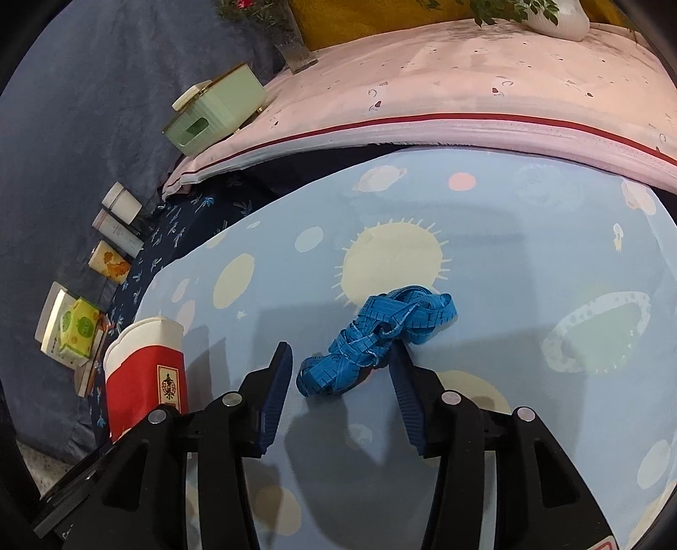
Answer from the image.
Answer this for the image: the spot at pixel column 255, row 390 closer to the camera than the spot at pixel column 323, row 97?
yes

Answer this for the image: the spot at pixel column 182, row 155 closer to the camera than the pale blue planet-print cloth at column 529, row 254?
no

Answer this for the image: the crumpled blue tape at column 377, row 343 closer to the camera than the spot at pixel column 320, row 67?
yes

Answer this for the image: the spot at pixel column 463, row 221 closer to the camera than the spot at pixel column 389, row 319?
no

Depth of the spot at pixel column 360, row 79 from the viewer? (in meters)
The spot at pixel column 360, row 79 sits about 0.275 metres away.

what's the real distance the spot at pixel column 360, row 79 to the crumpled blue tape at column 377, row 343
(in meters)
I get 0.346 metres.

So how far is the pale blue planet-print cloth at column 529, row 254 from the spot at pixel column 463, row 221? (in meters)
About 0.044 metres, straight-line.

